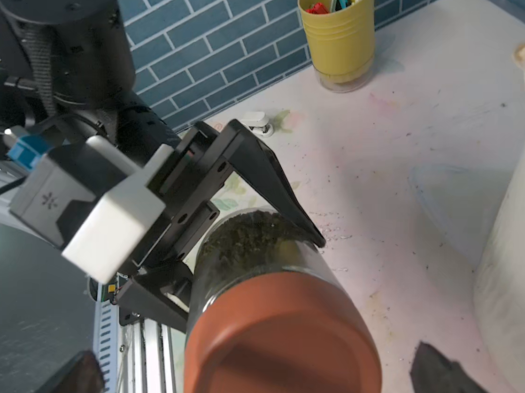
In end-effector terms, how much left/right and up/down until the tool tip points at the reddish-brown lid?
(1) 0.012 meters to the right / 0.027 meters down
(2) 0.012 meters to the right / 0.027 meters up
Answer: (1) 0.012 meters to the right / 0.027 meters down
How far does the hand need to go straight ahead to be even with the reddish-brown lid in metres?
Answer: 0.015 meters.
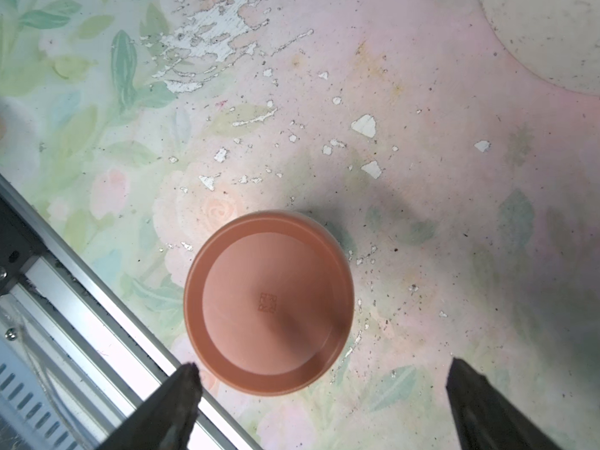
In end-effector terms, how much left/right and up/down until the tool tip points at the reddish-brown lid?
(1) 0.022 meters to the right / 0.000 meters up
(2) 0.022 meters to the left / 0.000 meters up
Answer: (2) 0.022 meters to the left / 0.000 meters up
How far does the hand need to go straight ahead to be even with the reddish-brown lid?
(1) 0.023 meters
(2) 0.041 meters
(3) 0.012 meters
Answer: (2) 0.041 meters
